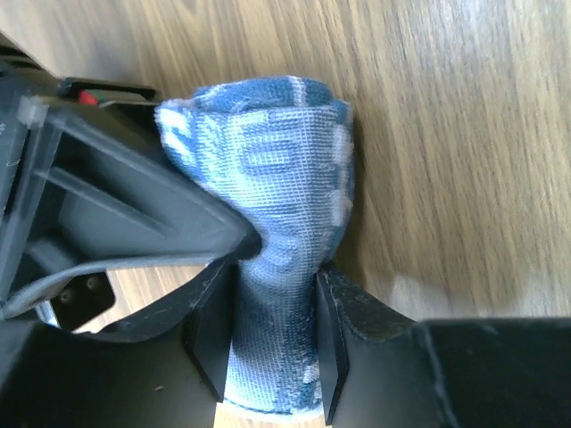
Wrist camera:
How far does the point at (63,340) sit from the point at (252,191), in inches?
It comes to 3.0 in.
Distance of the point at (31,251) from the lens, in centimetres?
It's 14.0 cm away.
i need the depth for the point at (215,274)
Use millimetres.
About 112 mm from the camera.
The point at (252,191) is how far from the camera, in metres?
Its depth is about 0.111 m.
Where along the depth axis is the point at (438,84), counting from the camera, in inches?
It's 4.4 in away.
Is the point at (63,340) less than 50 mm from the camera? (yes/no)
yes
